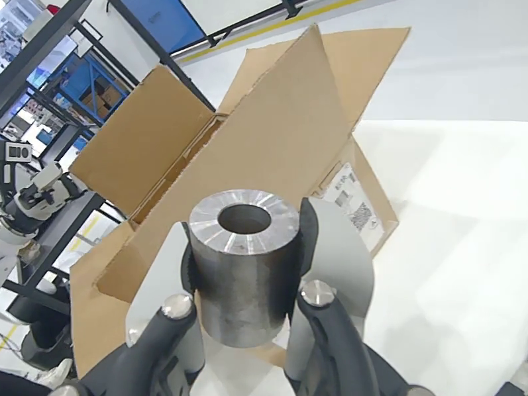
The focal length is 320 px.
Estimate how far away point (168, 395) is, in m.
0.08
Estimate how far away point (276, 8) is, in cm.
288.5
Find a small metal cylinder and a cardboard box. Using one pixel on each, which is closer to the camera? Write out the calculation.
Small metal cylinder: pixel (264, 284), depth ≈ 10.4 cm
Cardboard box: pixel (279, 134), depth ≈ 24.9 cm
Depths: 10.4 < 24.9
Closer to the camera: small metal cylinder
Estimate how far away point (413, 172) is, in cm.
43.0
